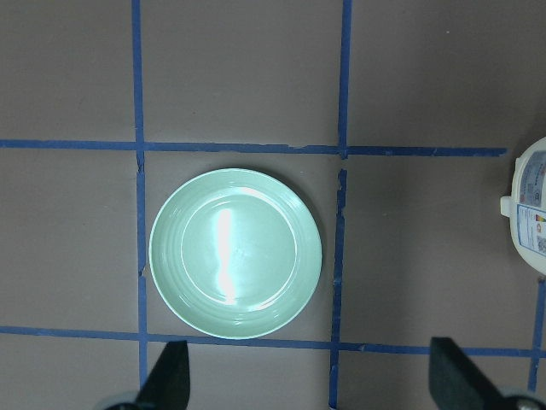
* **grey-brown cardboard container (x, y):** grey-brown cardboard container not visible
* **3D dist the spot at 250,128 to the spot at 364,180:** 150 millimetres
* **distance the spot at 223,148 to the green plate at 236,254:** 130 millimetres
